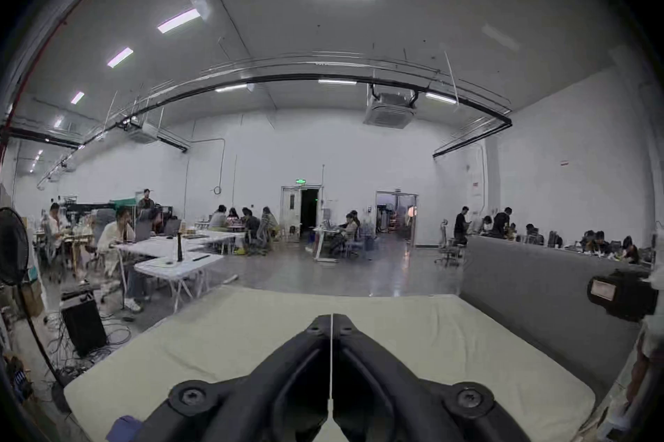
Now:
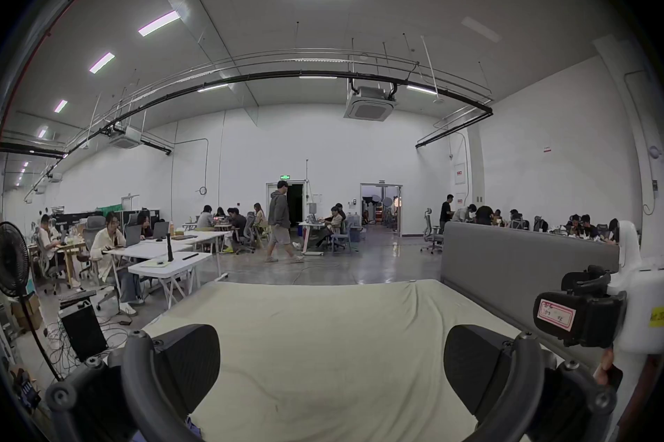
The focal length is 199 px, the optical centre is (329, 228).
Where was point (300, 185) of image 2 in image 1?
[315, 190]
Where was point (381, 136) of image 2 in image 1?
[399, 144]
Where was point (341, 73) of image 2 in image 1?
[362, 78]
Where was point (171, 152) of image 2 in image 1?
[187, 150]
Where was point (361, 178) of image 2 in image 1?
[377, 186]
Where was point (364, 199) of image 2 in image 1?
[378, 207]
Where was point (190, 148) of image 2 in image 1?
[206, 147]
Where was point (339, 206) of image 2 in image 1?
[354, 213]
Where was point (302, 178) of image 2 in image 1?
[317, 183]
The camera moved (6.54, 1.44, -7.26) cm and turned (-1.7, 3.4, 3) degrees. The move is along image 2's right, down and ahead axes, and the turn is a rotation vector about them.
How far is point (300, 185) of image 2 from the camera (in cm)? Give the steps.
Match in image 1: (315, 190)
Lens distortion: small
Without the rotation = (315, 190) rotated by (1.7, -3.4, -3) degrees = (301, 185)
Shift in x = 301 − 300 = 1 px, too small to triangulate
Depth by eye ≈ 721.7 cm
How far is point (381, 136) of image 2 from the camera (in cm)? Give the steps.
Match in image 1: (399, 144)
Lens distortion: too large to triangulate
Depth by eye ≈ 715.3 cm
